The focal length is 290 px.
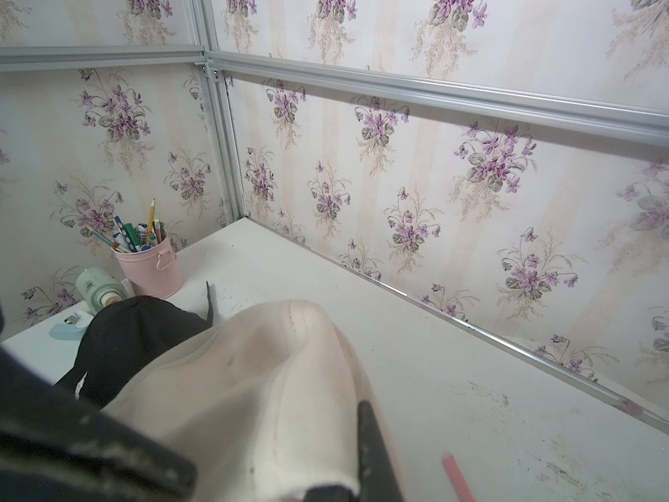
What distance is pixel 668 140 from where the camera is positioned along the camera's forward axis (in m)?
0.303

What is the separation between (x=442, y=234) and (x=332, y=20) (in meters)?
0.416

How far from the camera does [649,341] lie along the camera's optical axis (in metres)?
0.435

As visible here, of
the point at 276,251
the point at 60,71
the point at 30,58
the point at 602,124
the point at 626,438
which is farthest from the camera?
the point at 276,251

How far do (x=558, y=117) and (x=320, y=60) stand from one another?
16.39 inches

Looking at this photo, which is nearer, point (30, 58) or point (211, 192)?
point (30, 58)

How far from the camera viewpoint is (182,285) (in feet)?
2.131

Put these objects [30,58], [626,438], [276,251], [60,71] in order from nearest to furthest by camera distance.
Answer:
1. [626,438]
2. [30,58]
3. [60,71]
4. [276,251]

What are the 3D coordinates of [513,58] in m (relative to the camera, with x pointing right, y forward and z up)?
(0.250, 0.394, 0.250)

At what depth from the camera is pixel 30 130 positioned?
530 mm

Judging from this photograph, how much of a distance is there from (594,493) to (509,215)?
375mm

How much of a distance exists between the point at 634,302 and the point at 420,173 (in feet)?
1.266

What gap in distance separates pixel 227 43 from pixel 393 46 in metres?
0.402

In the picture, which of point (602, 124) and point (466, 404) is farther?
point (466, 404)

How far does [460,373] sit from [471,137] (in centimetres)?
37.4

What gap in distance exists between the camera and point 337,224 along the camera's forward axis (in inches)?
28.21

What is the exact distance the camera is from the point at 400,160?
559 millimetres

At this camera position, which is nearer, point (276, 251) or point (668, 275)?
point (668, 275)

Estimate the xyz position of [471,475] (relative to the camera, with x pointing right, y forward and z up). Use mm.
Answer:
(184, 381, -280)

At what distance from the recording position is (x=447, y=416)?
0.440m

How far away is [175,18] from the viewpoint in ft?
2.070

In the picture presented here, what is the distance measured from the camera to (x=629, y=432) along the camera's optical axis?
0.424m

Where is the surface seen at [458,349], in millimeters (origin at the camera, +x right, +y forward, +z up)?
(233, 535, -171)
